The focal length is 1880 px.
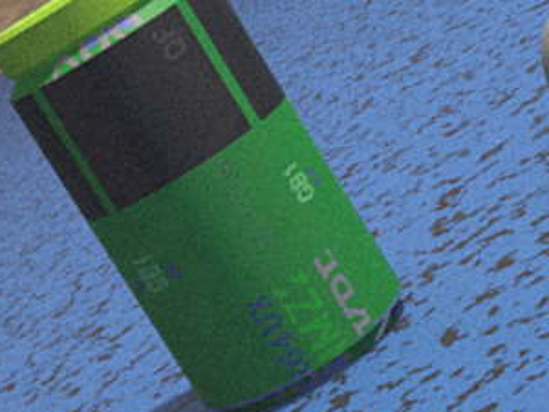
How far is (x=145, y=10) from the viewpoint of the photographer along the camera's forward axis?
58.9cm

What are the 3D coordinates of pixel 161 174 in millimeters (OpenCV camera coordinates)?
(-36, -10, 591)

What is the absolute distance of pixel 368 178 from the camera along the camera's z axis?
87.0 cm

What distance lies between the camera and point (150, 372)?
29.93 inches

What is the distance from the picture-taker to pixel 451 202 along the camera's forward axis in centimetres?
73.6

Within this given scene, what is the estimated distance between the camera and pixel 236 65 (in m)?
0.602

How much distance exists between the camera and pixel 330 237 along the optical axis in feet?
1.998

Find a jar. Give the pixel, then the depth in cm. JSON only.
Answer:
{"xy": [198, 178], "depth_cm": 59.2}

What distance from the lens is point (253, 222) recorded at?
0.596m

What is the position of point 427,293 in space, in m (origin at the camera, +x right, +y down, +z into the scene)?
(0.052, 0.030, 0.636)

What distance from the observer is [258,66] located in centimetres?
61.2
